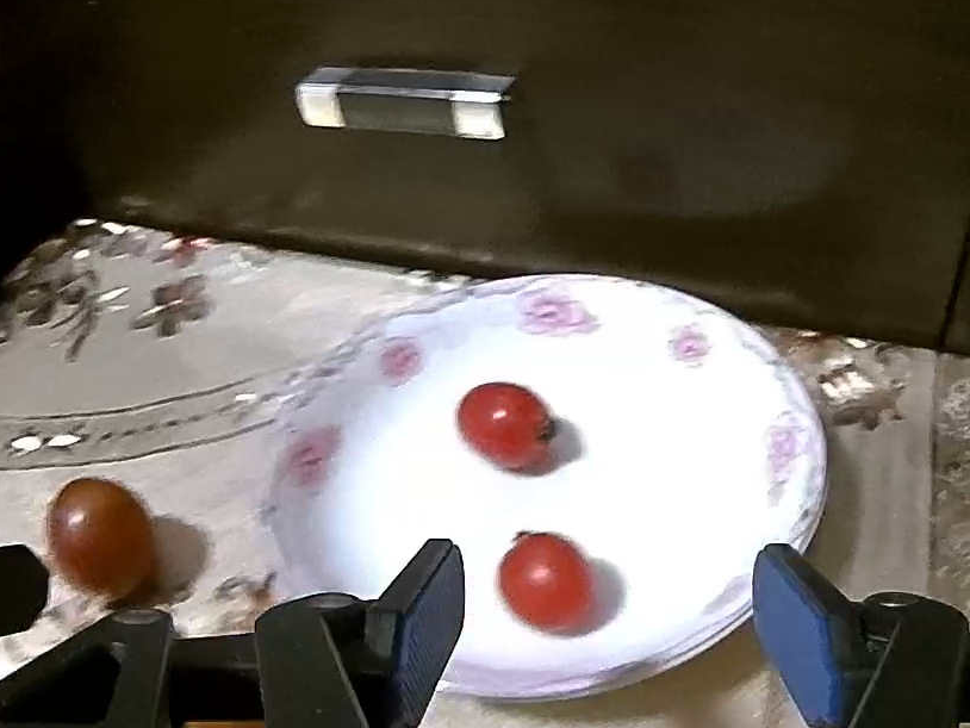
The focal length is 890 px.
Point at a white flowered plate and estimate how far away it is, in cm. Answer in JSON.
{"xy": [727, 367], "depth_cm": 31.1}
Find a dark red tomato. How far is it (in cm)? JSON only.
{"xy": [98, 535], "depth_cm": 24.1}
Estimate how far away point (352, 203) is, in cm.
38.2
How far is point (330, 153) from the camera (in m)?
0.37
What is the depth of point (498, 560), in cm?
27.0
